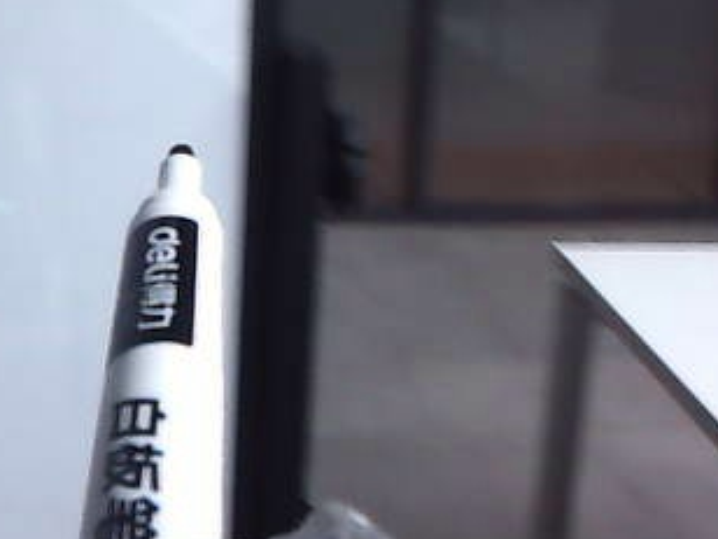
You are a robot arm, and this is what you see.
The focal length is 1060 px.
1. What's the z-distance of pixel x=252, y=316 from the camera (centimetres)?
About 51.1 cm
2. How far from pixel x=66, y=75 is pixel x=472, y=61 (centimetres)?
About 266.2 cm
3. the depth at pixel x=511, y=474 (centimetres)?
About 210.9 cm
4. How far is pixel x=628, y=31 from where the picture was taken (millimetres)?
About 3078 mm
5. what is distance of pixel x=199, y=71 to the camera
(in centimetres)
About 46.5 cm
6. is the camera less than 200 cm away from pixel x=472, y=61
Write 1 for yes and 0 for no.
0
